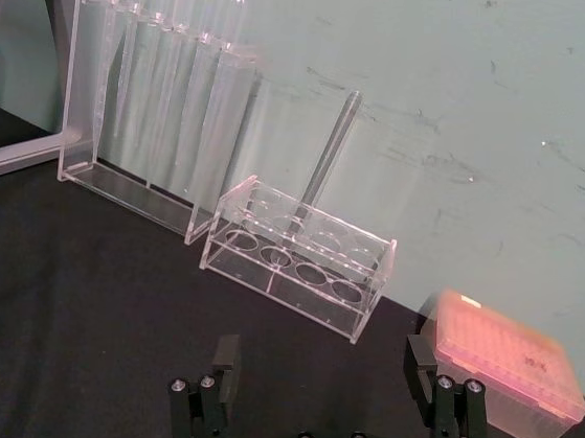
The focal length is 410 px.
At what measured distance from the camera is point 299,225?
0.423m

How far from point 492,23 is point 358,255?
0.772 ft

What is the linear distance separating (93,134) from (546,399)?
0.475 m

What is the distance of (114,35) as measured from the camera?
37.7 centimetres

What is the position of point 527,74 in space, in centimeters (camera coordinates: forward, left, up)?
(32.0, -18.8, 11.5)

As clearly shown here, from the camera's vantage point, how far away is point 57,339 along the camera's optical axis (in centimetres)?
26.4

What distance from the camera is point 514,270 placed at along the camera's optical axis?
1.249 ft

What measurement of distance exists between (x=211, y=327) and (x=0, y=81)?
42.1cm

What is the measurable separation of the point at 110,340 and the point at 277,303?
0.141 m

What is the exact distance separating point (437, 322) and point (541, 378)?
86mm

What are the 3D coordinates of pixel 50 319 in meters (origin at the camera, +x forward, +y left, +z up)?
(0.276, 0.160, -0.067)

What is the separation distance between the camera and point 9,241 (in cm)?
32.2

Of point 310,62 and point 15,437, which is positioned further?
point 310,62

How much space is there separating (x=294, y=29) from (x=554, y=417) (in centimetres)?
38.0

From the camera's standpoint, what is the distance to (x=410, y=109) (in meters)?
0.359

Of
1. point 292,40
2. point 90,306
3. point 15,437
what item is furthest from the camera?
point 292,40

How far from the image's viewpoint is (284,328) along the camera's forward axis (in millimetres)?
343

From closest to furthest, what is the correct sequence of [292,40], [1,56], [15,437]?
[15,437]
[292,40]
[1,56]

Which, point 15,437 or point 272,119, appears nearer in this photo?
point 15,437

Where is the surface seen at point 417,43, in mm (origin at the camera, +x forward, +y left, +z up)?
(339, -104, 147)

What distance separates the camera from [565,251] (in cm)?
35.9

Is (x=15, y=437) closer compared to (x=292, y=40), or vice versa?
(x=15, y=437)

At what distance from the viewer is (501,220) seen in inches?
14.48
